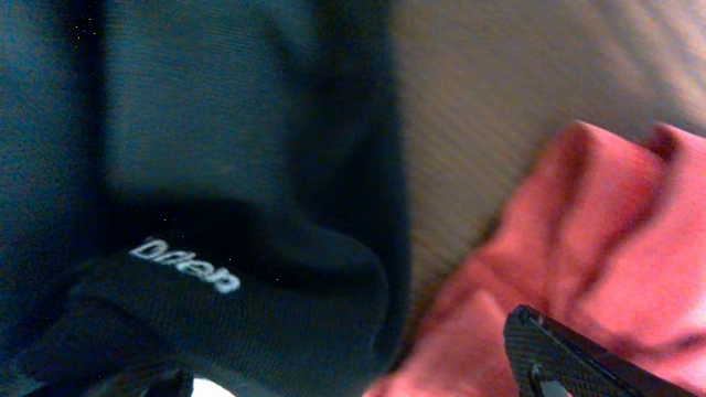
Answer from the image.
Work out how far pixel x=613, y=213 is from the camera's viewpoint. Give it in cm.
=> Its depth is about 11.8 cm.
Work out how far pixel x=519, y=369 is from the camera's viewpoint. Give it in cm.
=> Its depth is about 9.0 cm.
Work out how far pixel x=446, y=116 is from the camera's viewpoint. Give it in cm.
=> Its depth is about 10.7 cm.
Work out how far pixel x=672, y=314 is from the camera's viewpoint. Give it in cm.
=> Its depth is about 12.2 cm.
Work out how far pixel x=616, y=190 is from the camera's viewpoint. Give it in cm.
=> Its depth is about 11.6 cm.
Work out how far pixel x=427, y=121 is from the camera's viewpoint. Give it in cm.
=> Its depth is about 10.7 cm.
